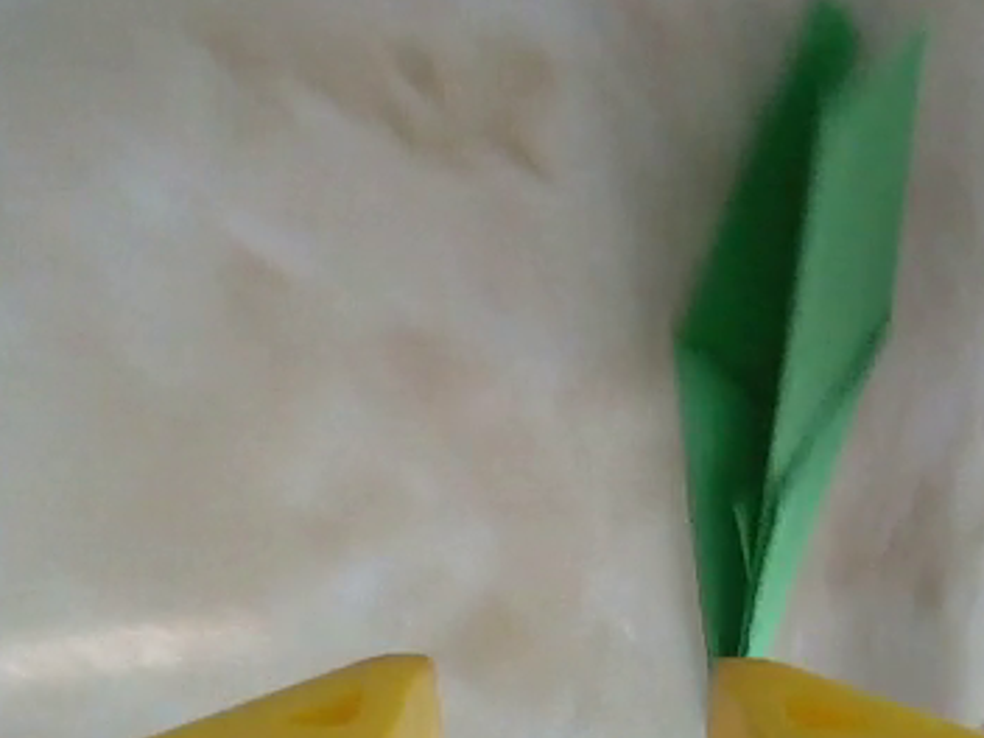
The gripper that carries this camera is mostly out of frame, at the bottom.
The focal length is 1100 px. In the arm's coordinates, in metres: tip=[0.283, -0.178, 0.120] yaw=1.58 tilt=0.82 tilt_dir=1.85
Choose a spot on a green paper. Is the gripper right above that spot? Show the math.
Green paper: pixel (786, 325)
Going straight down, the gripper lands at: (67, 408)
Offset right in the picture ≈ 0.185 m
Offset up in the picture ≈ -0.022 m, after correcting for the viewing angle (in raw pixels, the point is above the landing spot)
Picture right, in the arm's axes = (cos(yaw), sin(yaw)) = (cos(1.58), sin(1.58)) = (-0.009, 1.000)
Picture up, in the arm's axes = (-sin(yaw), cos(yaw)) = (-1.000, -0.009)
Move = offset right * picture right + offset up * picture up = 0.185 * (-0.009, 1.000) + (-0.022) * (-1.000, -0.009) = (0.020, 0.185) m
New position = tip + move = (0.283, -0.178) + (0.020, 0.185) = (0.303, 0.007) m
Distance to move = sqrt(0.020^2 + 0.185^2) = 0.186 m
Lined up (within 0.02 m)? 0.186 >= 0.02, so no
